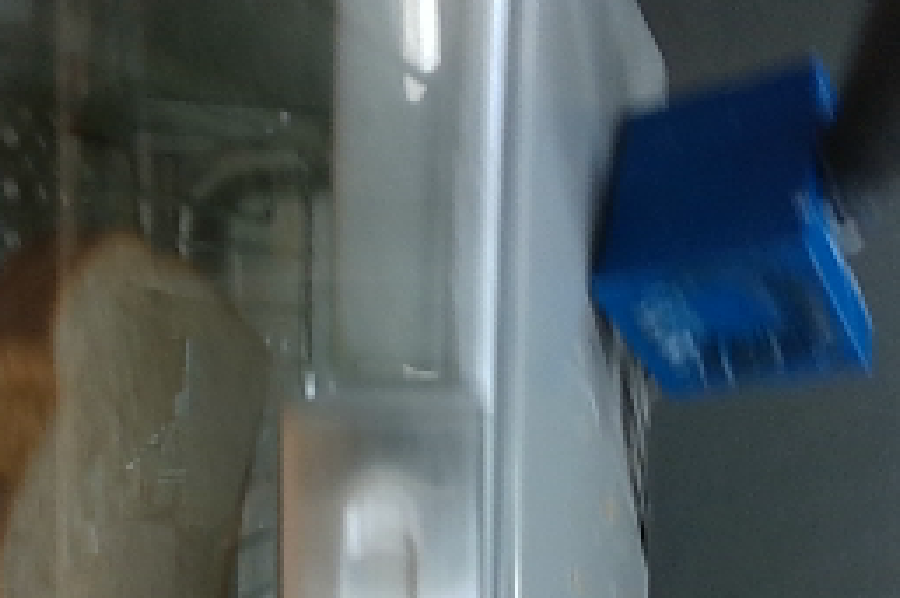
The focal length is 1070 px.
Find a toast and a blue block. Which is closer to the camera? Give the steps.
Toast: at (103, 484), depth ≈ 22.9 cm
Blue block: at (719, 229), depth ≈ 19.4 cm
Comparison: 19.4 < 22.9
Closer to the camera: blue block
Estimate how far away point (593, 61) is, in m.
0.203
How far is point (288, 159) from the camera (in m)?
0.361
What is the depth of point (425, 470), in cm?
10.7
